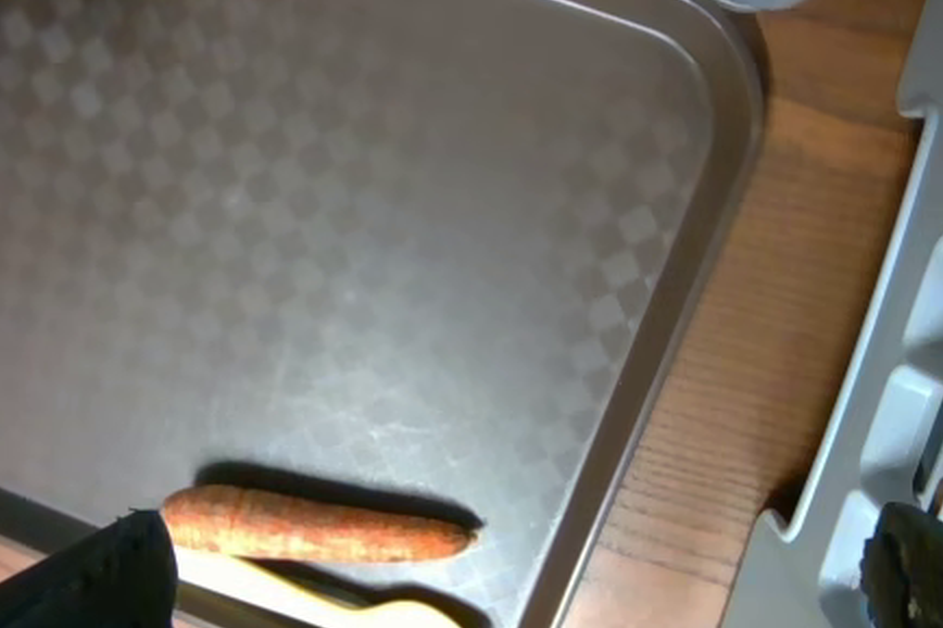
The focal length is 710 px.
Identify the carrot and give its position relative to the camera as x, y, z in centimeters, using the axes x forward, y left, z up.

(27.7, 10.3, -8.3)

